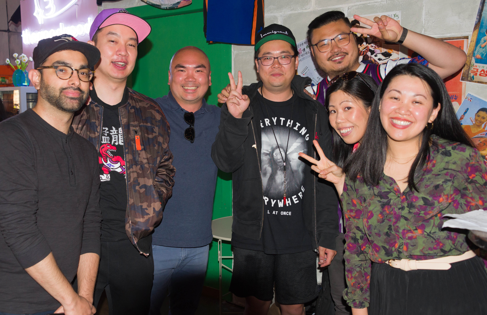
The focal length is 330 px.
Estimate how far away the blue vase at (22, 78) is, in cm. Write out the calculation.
Endpoints: (12, 79), (29, 79)
True size: about 25.1 cm
Apparent size = 29 - 12 = 17 px
Distance = focal length * true size / apparent size = 330 * 25.1 / 17 = 487.2 cm
